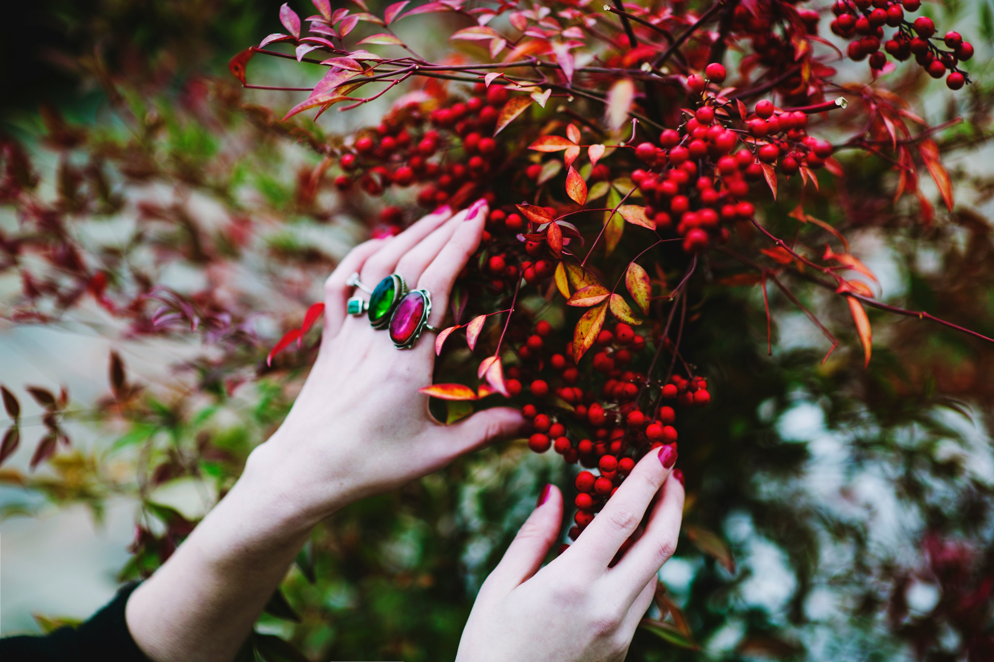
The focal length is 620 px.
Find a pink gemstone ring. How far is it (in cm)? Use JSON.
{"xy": [410, 318], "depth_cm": 29.4}
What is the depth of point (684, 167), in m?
0.23
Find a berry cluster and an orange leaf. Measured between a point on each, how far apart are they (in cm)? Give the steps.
Berry cluster: at (596, 410), depth ≈ 27.0 cm
Orange leaf: at (936, 169), depth ≈ 29.2 cm
Gap across the image ≈ 19.8 cm
Depth gap = 29.2 - 27.0 = 2.2 cm
Total distance = sqrt(gap across the image^2 + depth gap^2) = sqrt(19.8^2 + 2.2^2) = 19.9 cm
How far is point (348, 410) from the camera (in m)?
0.30
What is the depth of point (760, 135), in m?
0.24
